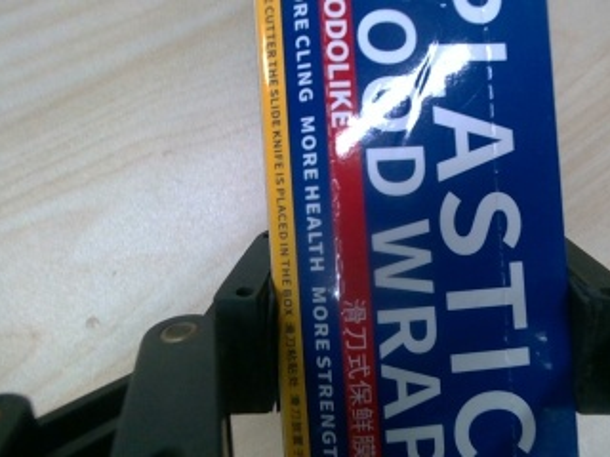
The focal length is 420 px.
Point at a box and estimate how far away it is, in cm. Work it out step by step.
Position in the image: (408, 126)
Endpoints: (272, 237), (561, 219)
Span in pixels = √((561 - 272)² + (237 - 219)²) = 290 px
True span ≈ 5.4 cm
Distance = focal length · true span / span in pixels = 420 · 5.4 / 290 = 7.8 cm
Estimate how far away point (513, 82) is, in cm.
7.8
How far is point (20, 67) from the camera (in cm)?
11.0
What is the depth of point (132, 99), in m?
0.115
